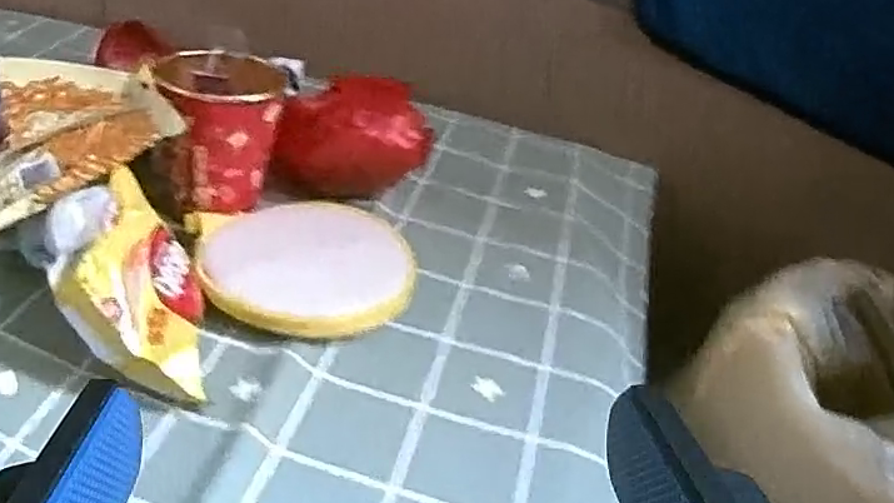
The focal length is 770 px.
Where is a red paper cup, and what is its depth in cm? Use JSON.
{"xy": [219, 159], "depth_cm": 38.6}
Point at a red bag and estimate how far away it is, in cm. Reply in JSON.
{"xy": [351, 137], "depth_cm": 42.1}
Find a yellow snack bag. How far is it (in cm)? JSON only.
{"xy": [129, 289], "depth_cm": 30.1}
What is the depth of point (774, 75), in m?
0.512
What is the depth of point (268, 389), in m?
0.314
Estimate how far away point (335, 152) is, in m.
0.423
